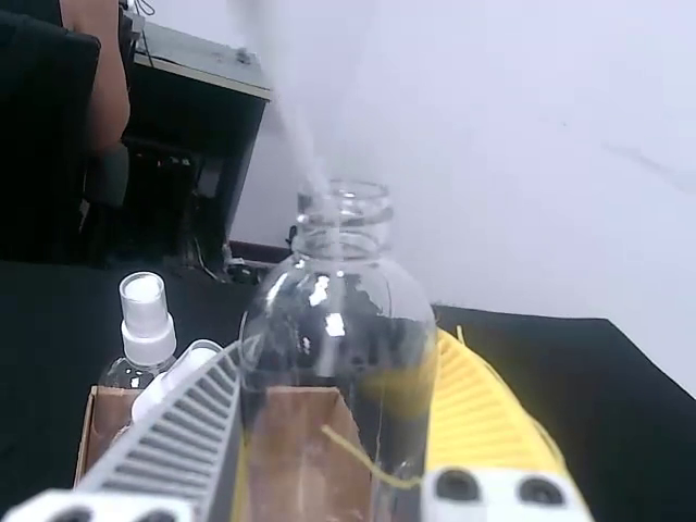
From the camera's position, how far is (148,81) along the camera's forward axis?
156.5 cm

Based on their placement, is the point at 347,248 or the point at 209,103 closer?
the point at 347,248

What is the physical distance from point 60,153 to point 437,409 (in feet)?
2.008

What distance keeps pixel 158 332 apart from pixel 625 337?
2.453 ft

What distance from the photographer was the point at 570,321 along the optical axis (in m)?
0.745

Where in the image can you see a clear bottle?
(338, 327)

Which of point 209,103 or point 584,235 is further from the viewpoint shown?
point 209,103

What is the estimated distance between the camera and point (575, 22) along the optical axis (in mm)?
905

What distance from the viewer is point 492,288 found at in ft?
3.290

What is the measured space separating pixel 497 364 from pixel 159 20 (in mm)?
1588

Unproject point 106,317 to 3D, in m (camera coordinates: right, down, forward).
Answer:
(-0.196, 0.053, 0.424)

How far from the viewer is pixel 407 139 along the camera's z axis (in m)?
1.358

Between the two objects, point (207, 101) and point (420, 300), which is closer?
point (420, 300)

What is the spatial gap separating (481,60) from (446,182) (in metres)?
0.281

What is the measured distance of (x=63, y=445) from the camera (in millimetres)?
307

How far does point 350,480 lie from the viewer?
0.334ft

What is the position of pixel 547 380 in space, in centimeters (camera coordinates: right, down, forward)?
(24.4, 14.4, 57.2)

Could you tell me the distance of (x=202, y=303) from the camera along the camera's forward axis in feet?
1.600
